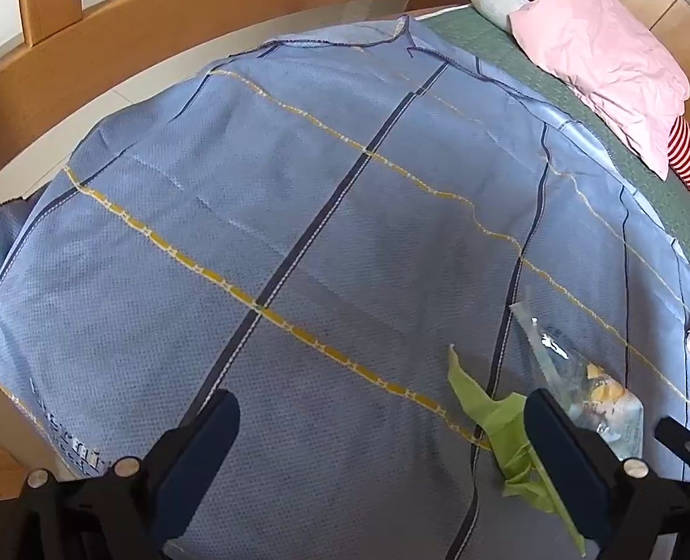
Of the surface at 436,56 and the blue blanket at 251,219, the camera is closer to the blue blanket at 251,219.
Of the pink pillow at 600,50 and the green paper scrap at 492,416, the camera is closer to the green paper scrap.
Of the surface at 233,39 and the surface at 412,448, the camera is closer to the surface at 412,448.
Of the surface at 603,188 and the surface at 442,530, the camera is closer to the surface at 442,530.
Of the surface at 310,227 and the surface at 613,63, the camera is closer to the surface at 310,227.
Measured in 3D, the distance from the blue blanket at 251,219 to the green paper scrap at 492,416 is 0.19 metres.
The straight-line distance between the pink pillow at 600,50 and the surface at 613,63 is 0.04 metres.
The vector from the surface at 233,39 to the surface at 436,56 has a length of 0.27 metres.
